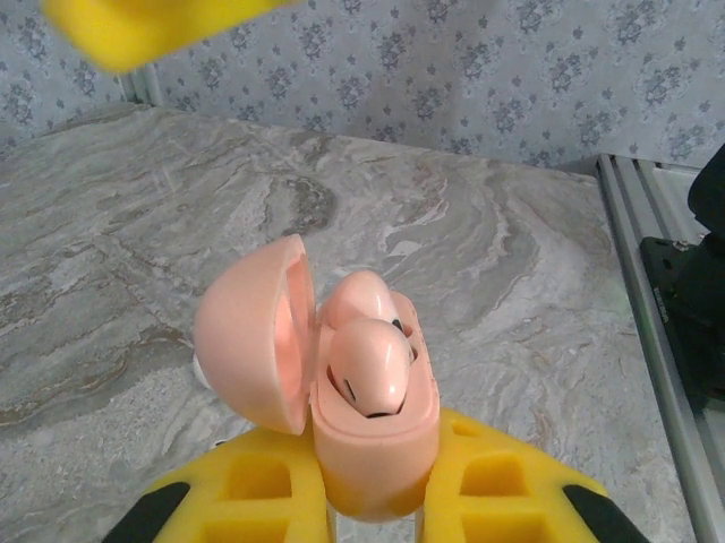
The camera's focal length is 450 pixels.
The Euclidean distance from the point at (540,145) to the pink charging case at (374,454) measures 0.656 m.
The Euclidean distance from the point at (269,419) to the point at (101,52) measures 0.075 m.
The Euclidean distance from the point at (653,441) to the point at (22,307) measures 0.464 m.
